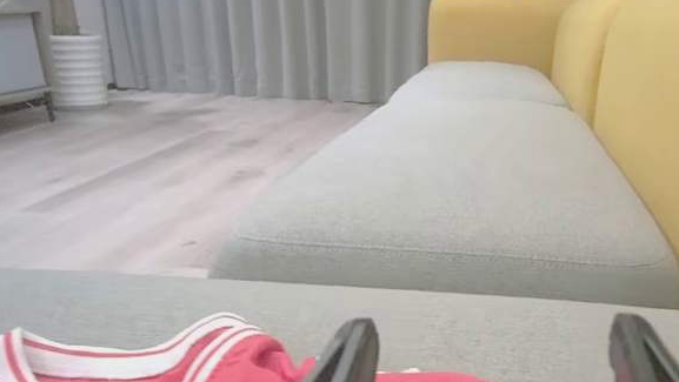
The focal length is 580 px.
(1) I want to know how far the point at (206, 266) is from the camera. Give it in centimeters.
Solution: 147
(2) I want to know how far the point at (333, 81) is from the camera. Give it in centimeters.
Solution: 399
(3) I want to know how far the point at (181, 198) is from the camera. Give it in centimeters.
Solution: 201
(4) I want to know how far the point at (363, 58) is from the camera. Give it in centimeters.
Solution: 390
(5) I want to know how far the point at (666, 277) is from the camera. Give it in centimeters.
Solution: 60
